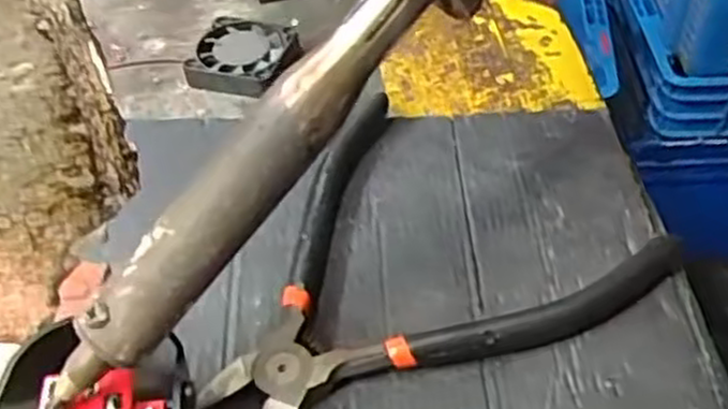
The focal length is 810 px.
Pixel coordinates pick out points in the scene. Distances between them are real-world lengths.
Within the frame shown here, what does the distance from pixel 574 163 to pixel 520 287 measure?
0.064 metres

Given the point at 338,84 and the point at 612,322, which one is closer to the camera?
the point at 338,84

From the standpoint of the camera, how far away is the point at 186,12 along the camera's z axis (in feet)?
1.307

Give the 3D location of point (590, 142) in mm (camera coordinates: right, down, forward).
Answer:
(89, -24, 316)

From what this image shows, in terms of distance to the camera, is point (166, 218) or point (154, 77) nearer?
point (166, 218)

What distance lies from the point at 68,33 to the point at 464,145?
162mm

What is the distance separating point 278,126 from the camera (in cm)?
19.6

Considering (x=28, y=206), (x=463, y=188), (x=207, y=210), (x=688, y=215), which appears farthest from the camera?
(x=688, y=215)

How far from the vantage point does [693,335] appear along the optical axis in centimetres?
25.5

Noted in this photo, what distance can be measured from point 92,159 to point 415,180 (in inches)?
4.95

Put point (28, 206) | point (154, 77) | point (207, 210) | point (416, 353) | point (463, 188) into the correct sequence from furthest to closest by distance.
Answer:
1. point (154, 77)
2. point (463, 188)
3. point (416, 353)
4. point (28, 206)
5. point (207, 210)

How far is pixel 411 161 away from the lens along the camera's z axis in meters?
0.316

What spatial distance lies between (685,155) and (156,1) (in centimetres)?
86.2

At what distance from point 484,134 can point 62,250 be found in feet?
0.551

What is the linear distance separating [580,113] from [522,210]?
6.3cm

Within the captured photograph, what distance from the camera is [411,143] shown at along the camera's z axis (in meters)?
0.323

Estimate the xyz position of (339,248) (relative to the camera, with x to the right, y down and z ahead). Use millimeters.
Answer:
(-9, 15, 287)

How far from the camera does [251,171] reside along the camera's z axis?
0.197 metres

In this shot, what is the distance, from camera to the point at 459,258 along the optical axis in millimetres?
282

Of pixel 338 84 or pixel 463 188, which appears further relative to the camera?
pixel 463 188

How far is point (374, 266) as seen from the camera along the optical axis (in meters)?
0.281

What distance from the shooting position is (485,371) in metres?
0.251

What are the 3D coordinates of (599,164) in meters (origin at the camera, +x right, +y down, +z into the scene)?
(0.090, -0.015, 0.306)
